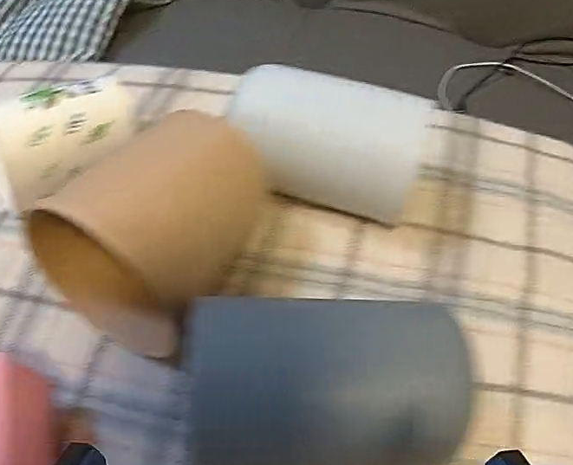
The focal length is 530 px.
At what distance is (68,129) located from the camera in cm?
26.9

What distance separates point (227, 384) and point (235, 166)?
0.10 metres

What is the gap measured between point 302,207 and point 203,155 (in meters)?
0.09

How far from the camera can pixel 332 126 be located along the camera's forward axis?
25.6 cm

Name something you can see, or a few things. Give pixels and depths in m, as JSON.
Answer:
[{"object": "white printed cup", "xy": [54, 136], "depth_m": 0.264}, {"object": "counter", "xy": [513, 331], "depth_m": 0.256}, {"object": "grey-blue cup", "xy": [327, 387], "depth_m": 0.170}, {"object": "plain white cup", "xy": [331, 140], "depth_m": 0.257}, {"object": "brown paper cup", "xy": [149, 227], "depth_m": 0.195}]

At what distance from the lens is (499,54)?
0.79m

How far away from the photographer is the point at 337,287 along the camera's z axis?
269mm

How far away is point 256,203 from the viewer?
0.25 meters

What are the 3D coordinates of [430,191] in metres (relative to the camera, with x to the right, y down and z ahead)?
(0.086, -0.026, 0.314)

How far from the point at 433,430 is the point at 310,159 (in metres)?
0.14

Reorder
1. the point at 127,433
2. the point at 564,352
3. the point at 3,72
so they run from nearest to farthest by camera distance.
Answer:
the point at 127,433
the point at 564,352
the point at 3,72

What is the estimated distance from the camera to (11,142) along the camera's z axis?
0.821 feet

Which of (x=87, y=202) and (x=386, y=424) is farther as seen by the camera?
(x=87, y=202)

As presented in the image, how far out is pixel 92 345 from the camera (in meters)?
0.24

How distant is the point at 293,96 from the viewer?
0.26m

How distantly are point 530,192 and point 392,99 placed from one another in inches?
4.98

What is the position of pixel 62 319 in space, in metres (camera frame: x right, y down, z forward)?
(-0.114, 0.041, 0.253)

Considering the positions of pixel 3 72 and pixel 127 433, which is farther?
pixel 3 72
